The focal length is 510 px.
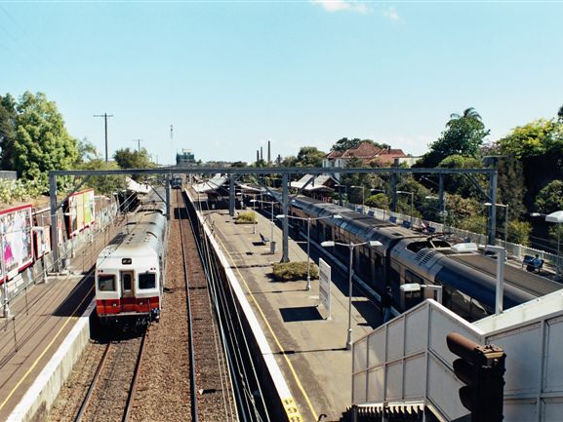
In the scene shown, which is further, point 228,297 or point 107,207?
point 107,207

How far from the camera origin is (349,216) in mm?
30030

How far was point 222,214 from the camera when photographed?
57682 mm

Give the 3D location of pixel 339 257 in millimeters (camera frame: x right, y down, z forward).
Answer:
(3608, 2935, 31754)

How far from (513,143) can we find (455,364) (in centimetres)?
5620

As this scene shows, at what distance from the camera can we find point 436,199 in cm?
4443

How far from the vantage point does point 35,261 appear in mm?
26050

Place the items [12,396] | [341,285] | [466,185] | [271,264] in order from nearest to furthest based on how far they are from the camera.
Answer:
[12,396]
[341,285]
[271,264]
[466,185]

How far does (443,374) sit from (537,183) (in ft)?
169

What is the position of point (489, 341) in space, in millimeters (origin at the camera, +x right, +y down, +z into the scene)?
(2132, 1341, 5181)

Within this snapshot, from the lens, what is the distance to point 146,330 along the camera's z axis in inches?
791

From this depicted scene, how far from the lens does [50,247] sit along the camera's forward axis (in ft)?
97.3

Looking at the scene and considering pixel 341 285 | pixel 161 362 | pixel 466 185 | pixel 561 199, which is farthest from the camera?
pixel 466 185

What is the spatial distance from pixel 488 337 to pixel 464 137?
70.3 metres

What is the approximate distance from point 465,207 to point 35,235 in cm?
3433

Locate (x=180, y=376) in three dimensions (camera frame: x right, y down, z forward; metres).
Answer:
(-3.17, 5.23, 16.06)

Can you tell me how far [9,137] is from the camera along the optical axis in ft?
195

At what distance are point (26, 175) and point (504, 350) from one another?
53.0m

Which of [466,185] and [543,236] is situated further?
[466,185]

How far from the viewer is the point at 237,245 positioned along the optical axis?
124ft

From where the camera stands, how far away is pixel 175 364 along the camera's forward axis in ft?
55.9

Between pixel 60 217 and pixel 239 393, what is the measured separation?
70.2 ft

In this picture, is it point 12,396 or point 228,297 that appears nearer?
point 12,396
